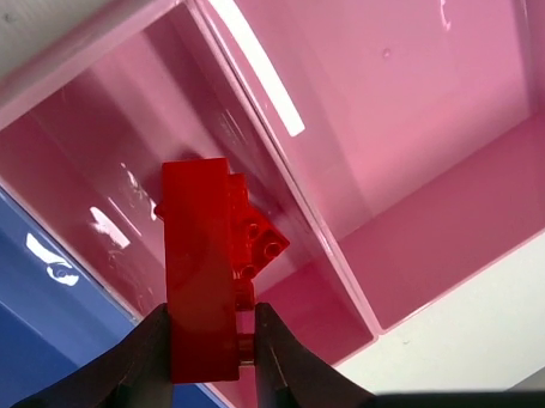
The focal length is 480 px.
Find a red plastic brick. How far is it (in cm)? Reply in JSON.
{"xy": [201, 268], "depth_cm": 13.2}
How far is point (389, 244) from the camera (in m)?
0.247
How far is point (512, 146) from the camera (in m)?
0.251
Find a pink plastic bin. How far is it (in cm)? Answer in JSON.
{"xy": [62, 177], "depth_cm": 18.6}
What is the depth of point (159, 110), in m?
0.203
